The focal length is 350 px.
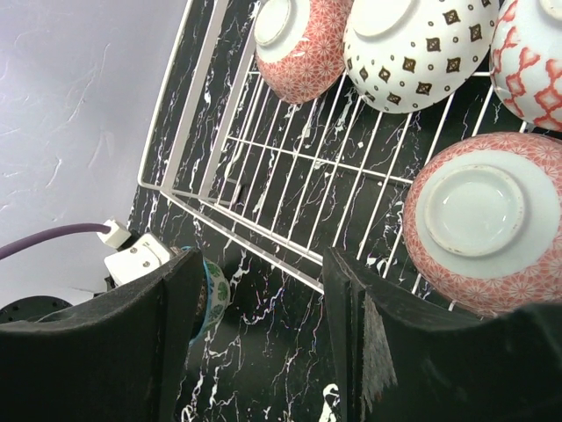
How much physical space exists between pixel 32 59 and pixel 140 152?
0.235m

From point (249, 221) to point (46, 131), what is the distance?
457 millimetres

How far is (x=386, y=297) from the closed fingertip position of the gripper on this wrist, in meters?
0.071

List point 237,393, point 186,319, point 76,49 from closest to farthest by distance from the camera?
point 186,319 → point 237,393 → point 76,49

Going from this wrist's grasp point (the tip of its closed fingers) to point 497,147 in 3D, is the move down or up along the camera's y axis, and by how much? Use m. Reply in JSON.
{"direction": "up", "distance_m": 0.053}

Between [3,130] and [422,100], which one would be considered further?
[3,130]

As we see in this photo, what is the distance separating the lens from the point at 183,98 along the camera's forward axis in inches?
24.97

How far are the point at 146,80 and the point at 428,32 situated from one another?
0.615 metres

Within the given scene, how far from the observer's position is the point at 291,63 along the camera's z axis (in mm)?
316

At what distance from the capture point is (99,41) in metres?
0.621

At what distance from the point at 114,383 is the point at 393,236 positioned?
0.927ft

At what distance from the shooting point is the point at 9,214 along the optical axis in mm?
622

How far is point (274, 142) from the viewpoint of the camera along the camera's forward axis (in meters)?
0.445

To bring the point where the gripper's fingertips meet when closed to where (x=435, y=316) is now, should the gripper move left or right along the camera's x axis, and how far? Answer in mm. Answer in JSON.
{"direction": "right", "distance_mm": 41}

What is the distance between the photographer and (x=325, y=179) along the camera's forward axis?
0.379 meters

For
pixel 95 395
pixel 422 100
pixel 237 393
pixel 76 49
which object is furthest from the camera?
pixel 76 49

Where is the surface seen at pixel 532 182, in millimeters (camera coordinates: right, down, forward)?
(122, -15, 166)

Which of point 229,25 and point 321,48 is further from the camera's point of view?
point 229,25

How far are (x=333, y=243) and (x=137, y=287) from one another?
0.278 meters

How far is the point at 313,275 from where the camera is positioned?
1.215ft

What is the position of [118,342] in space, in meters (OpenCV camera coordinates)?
(-0.032, 0.025, 0.068)

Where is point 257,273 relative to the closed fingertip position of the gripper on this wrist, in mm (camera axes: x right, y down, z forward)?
(-22, 57, 282)

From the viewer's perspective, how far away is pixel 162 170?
0.652m

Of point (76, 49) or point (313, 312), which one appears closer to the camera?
point (313, 312)

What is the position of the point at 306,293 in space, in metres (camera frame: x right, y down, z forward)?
(0.027, 0.085, 0.374)

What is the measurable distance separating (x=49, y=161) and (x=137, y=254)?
0.484 meters

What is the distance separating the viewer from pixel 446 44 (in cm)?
22.4
